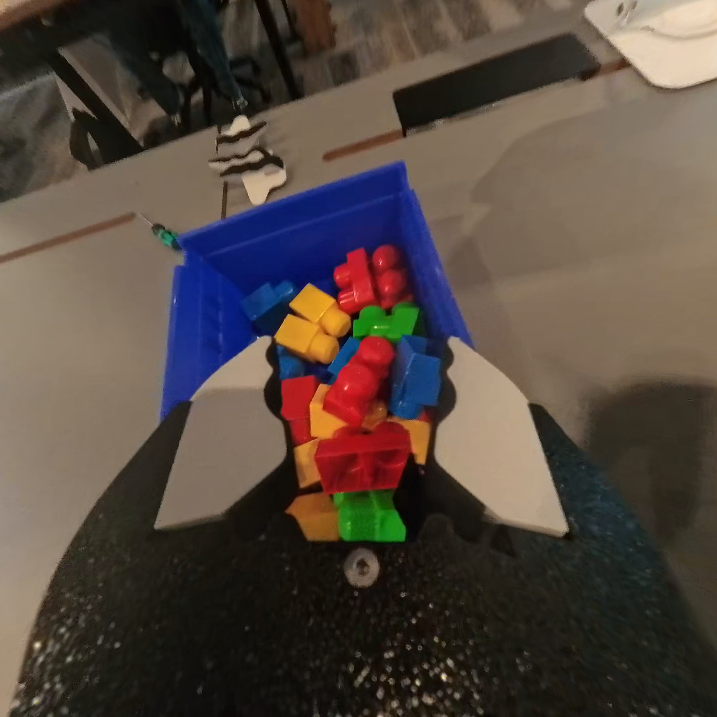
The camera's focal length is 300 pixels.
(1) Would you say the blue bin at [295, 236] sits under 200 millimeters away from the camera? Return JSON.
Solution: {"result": false}
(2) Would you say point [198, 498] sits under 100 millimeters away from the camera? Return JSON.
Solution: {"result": true}
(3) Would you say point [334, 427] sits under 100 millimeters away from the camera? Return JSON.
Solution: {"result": false}
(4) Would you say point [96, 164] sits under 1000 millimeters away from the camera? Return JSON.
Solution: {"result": false}
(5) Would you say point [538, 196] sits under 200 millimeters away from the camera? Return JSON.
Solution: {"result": false}
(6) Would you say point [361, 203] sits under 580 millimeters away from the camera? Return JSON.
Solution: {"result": true}
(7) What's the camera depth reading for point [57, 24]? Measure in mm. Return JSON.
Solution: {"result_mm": 1155}
